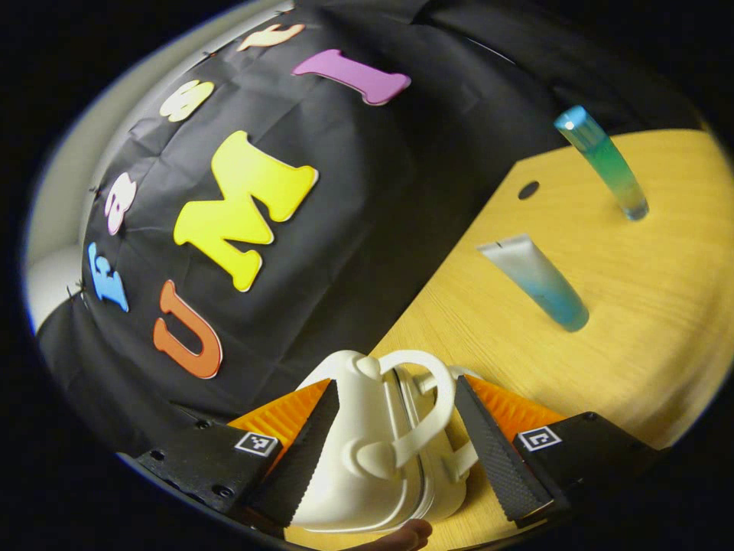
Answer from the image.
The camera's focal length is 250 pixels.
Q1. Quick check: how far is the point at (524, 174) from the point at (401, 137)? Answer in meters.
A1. 0.308m

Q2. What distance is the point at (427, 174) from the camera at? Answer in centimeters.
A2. 51.7cm

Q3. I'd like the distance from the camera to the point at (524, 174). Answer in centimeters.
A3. 43.7cm

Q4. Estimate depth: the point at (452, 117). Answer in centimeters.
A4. 47.2cm

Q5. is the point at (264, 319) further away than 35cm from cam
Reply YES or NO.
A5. YES

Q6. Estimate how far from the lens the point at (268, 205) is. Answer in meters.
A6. 0.519m

